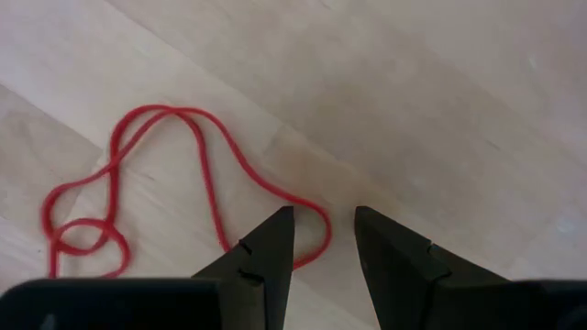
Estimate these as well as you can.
From this vantage point, how far off is the surface at column 353, row 222?
around 10.9 cm

please estimate depth for the surface at column 337, row 181
around 10.7 cm

Depth reading at the surface at column 424, row 94?
around 10.0 cm

Tell me which of the surface at column 182, row 65 and the surface at column 386, row 258 is more distant from the lens.
the surface at column 182, row 65

how far the surface at column 386, row 258 from the surface at column 424, row 94
around 5.7 cm

